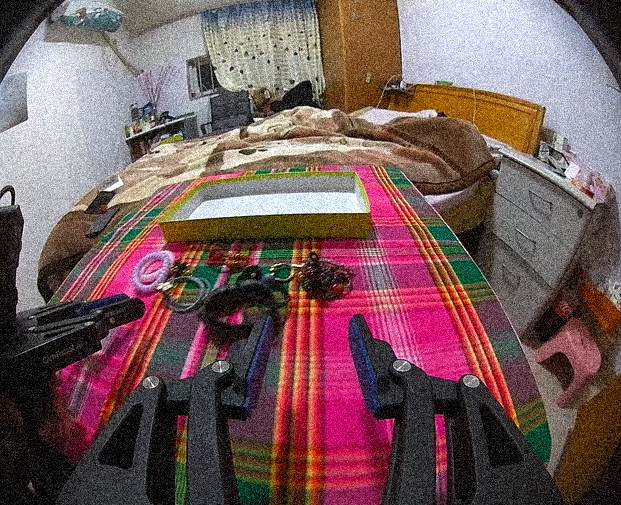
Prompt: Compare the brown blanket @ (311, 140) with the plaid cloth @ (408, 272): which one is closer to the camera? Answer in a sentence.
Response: Of the brown blanket @ (311, 140) and the plaid cloth @ (408, 272), the camera is closer to the plaid cloth.

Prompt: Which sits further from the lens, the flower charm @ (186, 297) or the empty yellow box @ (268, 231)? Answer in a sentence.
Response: As for the empty yellow box @ (268, 231) and the flower charm @ (186, 297), the farther away is the empty yellow box.

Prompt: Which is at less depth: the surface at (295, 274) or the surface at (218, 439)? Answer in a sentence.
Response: Between the surface at (295, 274) and the surface at (218, 439), the lens is nearest to the surface at (218, 439).

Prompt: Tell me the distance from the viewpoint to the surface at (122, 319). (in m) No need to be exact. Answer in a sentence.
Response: The distance between the lens and the surface at (122, 319) is 0.14 m.

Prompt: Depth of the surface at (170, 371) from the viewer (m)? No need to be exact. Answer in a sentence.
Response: Relative to the camera, the surface at (170, 371) sits at a depth of 0.15 m.

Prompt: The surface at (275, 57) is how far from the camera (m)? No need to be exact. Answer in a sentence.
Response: The z-distance from the camera to the surface at (275, 57) is 1.91 m.

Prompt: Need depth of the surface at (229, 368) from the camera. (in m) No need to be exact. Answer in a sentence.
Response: From the viewpoint of this photo, the surface at (229, 368) is 0.08 m away.

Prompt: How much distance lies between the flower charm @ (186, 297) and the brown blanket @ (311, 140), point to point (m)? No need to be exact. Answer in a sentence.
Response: In the real scene, the flower charm @ (186, 297) and the brown blanket @ (311, 140) are separated by 1.00 m, point to point.

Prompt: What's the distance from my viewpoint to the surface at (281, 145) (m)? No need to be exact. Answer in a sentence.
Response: From the viewpoint of this photo, the surface at (281, 145) is 0.95 m away.

